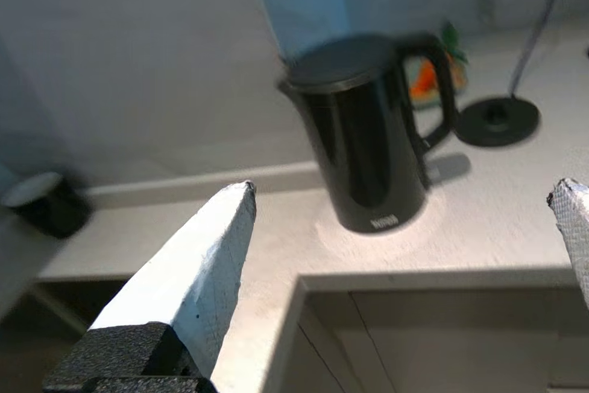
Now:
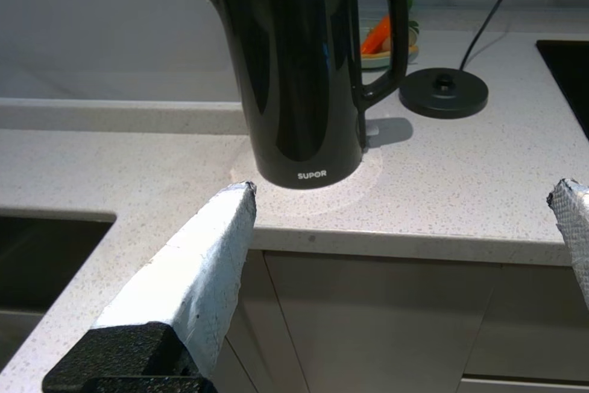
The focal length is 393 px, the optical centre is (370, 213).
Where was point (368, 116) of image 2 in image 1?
[428, 158]
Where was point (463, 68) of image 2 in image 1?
[515, 92]
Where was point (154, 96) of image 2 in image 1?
[247, 167]
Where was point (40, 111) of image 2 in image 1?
[164, 190]
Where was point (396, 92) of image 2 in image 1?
[451, 132]
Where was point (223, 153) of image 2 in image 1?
[308, 208]
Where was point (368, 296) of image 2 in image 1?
[446, 321]
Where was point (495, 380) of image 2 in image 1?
[583, 391]
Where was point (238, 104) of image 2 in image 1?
[315, 164]
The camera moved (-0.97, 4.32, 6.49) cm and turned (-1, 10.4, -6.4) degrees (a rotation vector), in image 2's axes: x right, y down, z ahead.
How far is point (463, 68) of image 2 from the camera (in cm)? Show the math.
Same point in image 1: (515, 92)
Lens distortion: small
With the camera's turn undone = (515, 92) rotated by (1, -10.4, 6.4) degrees = (451, 103)
Shift in y = 103 - 68 = 35 px
Pixels from centre = 103 - 213 = -110 px
Depth = (focal length * move down - pixels from centre * move ahead) / shift = (393 * 4.32 - (-110) * 6.49) / 35 = (1697.76 - (-713.9)) / 35 = 2411.66 / 35 = 68.9 cm
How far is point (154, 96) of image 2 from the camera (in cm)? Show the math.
Same point in image 1: (247, 167)
Lens distortion: small
With the camera's turn undone = (247, 167) rotated by (1, -10.4, 6.4) degrees = (170, 137)
Shift in y = 137 - 96 = 41 px
Pixels from centre = 137 - 213 = -76 px
Depth = (focal length * move down - pixels from centre * move ahead) / shift = (393 * 4.32 - (-76) * 6.49) / 41 = (1697.76 - (-493.24)) / 41 = 2191 / 41 = 53.4 cm
